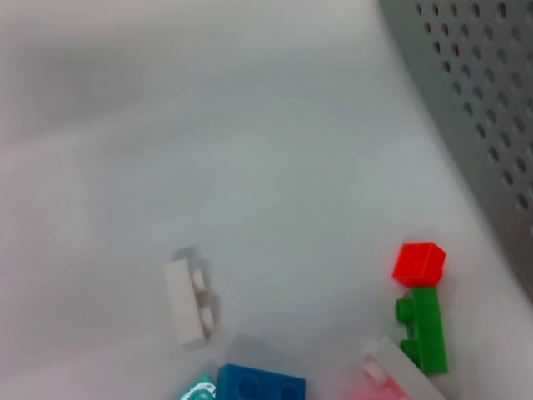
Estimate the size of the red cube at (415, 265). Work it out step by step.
Actual span ≈ 1.8 cm
Opposite edges: (396, 265), (442, 265)
Apparent span = 442 - 396 = 46 px
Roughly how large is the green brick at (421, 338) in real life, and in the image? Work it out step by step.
Actual span ≈ 3.1 cm
Opposite edges: (415, 287), (426, 373)
Apparent span = sqrt((426 - 415)^2 + (373 - 287)^2) = 87 px
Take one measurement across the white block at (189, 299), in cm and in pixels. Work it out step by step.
Actual span ≈ 3.3 cm
Opposite edges: (181, 260), (198, 343)
Apparent span = sqrt((198 - 181)^2 + (343 - 260)^2) = 85 px
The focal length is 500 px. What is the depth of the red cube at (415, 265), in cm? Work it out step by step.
Distance = focal length * actual span / apparent span = 500 * 1.8 / 46 = 19.6 cm
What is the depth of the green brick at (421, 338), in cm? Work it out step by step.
Distance = focal length * actual span / apparent span = 500 * 3.1 / 87 = 17.8 cm
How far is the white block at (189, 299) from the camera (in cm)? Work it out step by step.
Distance = focal length * actual span / apparent span = 500 * 3.3 / 85 = 19.4 cm
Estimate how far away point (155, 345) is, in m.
0.20
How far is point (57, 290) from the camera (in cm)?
20.6
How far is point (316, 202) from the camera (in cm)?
22.1
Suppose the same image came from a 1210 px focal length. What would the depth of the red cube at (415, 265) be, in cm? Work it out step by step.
Distance = focal length * actual span / apparent span = 1210 * 1.8 / 46 = 47.3 cm
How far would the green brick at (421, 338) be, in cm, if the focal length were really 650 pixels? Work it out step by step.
Distance = focal length * actual span / apparent span = 650 * 3.1 / 87 = 23.2 cm
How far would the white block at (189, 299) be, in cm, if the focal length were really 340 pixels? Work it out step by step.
Distance = focal length * actual span / apparent span = 340 * 3.3 / 85 = 13.2 cm
